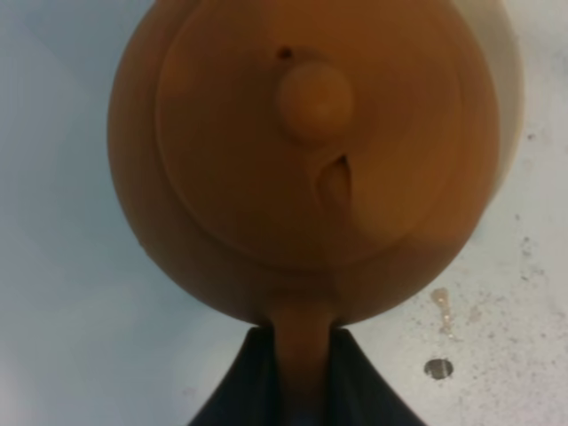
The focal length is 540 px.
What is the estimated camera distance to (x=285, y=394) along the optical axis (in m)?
0.09

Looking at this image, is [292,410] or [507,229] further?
[507,229]

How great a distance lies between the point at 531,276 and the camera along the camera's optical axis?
16.8cm

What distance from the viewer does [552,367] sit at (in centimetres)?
17.1

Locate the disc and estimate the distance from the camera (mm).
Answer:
[499, 63], 159 mm

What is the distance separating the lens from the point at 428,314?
17.1cm

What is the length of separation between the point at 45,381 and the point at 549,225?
0.17 m

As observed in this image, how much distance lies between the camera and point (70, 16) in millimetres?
166

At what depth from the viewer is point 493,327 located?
0.559ft

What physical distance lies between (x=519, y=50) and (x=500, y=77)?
0.033ft

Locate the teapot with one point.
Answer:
(301, 150)

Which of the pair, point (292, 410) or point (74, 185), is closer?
point (292, 410)

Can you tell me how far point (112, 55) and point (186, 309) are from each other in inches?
3.25

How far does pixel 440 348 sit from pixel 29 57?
157mm

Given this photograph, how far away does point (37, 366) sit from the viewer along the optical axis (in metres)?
0.18

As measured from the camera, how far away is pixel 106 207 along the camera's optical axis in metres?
0.17

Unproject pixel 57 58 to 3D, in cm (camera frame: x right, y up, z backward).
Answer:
(-6.9, 4.7, -16.7)

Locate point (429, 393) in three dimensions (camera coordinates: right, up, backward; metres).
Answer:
(0.047, -0.058, -0.174)
